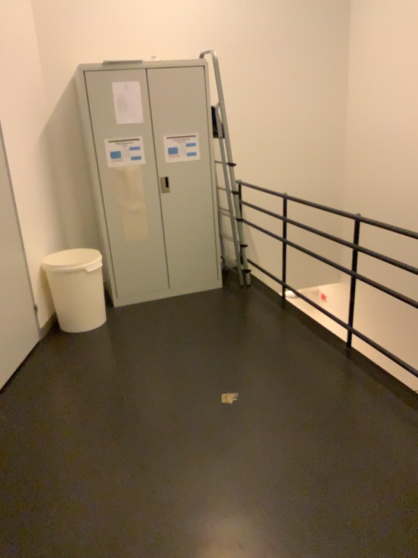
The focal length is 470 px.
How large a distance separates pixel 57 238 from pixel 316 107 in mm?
2801

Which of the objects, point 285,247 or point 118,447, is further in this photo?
point 285,247

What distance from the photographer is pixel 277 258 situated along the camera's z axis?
401cm

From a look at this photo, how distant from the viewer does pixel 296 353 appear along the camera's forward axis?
3102 mm

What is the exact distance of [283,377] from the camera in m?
2.83

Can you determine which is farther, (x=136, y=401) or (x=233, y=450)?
(x=136, y=401)

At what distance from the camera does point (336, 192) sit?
4.96 m

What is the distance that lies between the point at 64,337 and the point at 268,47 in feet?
10.3

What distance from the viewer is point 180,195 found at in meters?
3.95

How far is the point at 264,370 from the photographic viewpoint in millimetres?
2915

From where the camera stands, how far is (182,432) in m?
2.40

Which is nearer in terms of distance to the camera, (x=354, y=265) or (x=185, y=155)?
(x=354, y=265)

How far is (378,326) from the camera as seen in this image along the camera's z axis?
454 centimetres

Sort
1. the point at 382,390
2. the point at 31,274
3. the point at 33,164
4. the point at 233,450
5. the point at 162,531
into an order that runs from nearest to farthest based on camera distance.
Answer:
the point at 162,531 → the point at 233,450 → the point at 382,390 → the point at 31,274 → the point at 33,164

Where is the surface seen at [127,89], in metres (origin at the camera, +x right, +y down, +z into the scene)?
(-0.61, -1.43, 3.54)

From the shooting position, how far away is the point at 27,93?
3420mm

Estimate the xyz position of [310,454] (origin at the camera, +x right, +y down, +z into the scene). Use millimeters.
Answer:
(469, 813, 2196)

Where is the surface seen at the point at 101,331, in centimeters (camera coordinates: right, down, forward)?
(-83, 40, 364)

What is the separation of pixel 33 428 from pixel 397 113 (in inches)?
146

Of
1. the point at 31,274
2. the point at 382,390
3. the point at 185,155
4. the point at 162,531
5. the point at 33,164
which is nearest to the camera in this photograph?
the point at 162,531

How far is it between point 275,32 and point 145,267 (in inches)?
97.2

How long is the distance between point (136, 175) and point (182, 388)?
1.82m

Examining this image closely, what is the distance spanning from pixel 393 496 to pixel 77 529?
4.20ft
